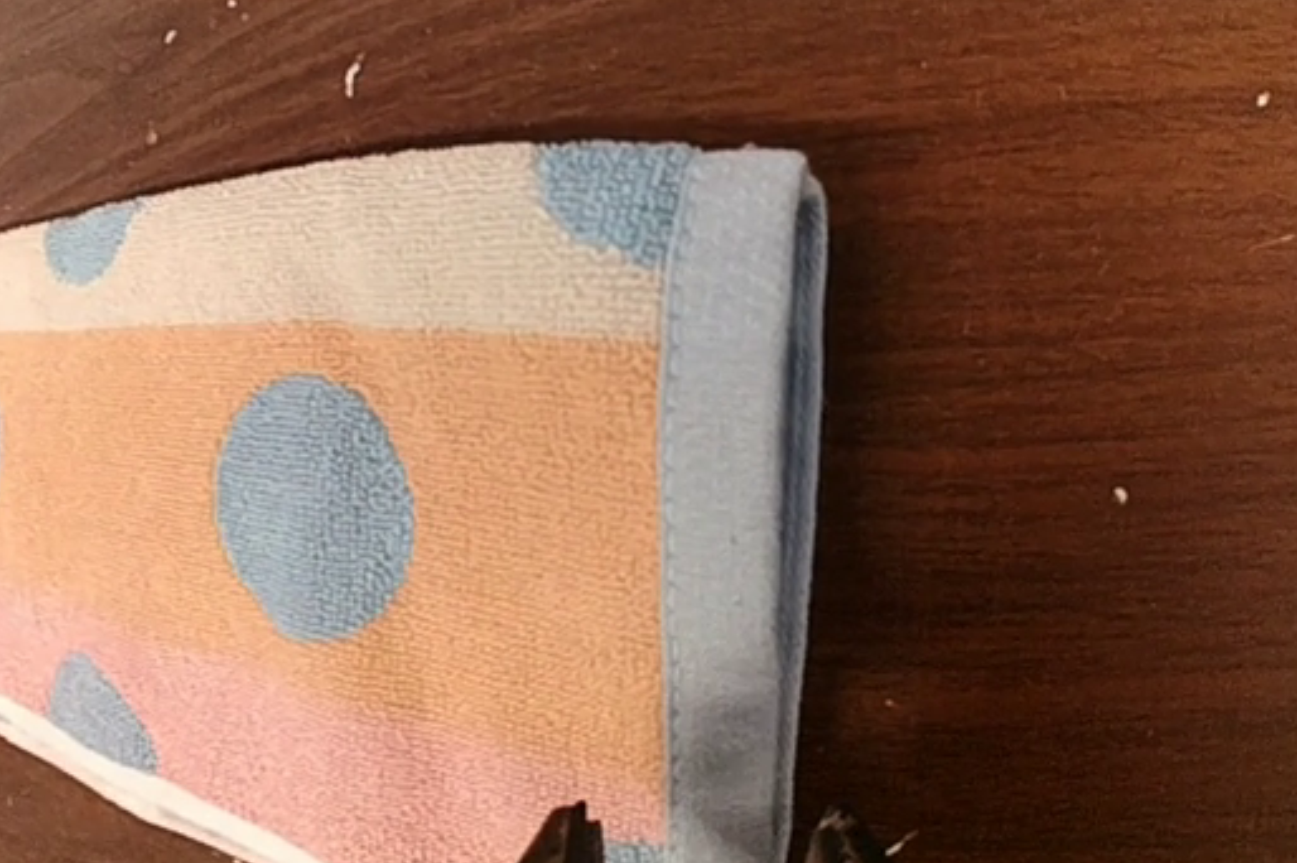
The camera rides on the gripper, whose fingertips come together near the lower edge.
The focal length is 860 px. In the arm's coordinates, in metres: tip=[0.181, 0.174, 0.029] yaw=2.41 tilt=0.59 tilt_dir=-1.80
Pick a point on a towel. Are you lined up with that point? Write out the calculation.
Towel: at (349, 505)
Spot straight below the gripper: (728, 812)
Error right in the picture ≈ -0.060 m
Error up in the picture ≈ 0.040 m
Picture right, in the arm's axes = (cos(yaw), sin(yaw)) = (cos(2.41), sin(2.41)) = (-0.744, 0.668)
Picture up, in the arm's axes = (-sin(yaw), cos(yaw)) = (-0.668, -0.744)
Move = error right · picture right + error up · picture up = -0.060 · (-0.744, 0.668) + 0.040 · (-0.668, -0.744) = (0.018, -0.070) m
Target = tip + move = (0.181, 0.174) + (0.018, -0.070) = (0.199, 0.104) m
Length of the move = √(0.018² + (-0.070)²) = 0.072 m
Lined up (within 0.02 m)? 0.072 ≥ 0.02, so no
